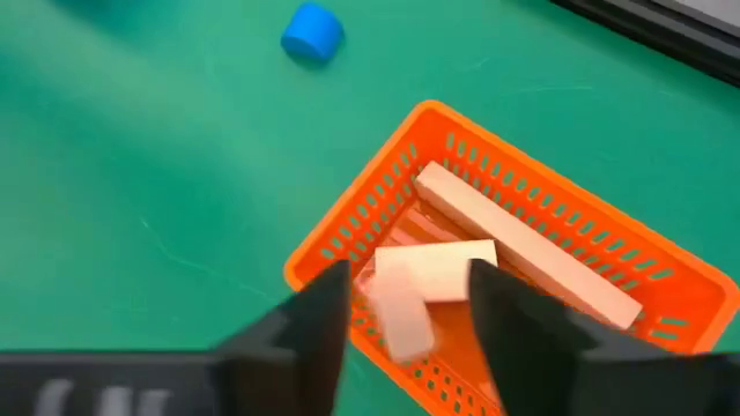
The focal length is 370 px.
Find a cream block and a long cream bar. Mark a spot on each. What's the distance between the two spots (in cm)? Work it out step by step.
Cream block: at (423, 276), depth ≈ 18.1 cm
Long cream bar: at (520, 247), depth ≈ 17.8 cm
Gap across the image ≈ 4.8 cm
Depth gap = 18.1 - 17.8 = 0.3 cm
Straight-line distance = √(gap across the image² + depth gap²) = √(4.8² + 0.3²) = 4.8 cm
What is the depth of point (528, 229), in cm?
18.0
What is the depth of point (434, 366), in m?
0.191
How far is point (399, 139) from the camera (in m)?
0.180
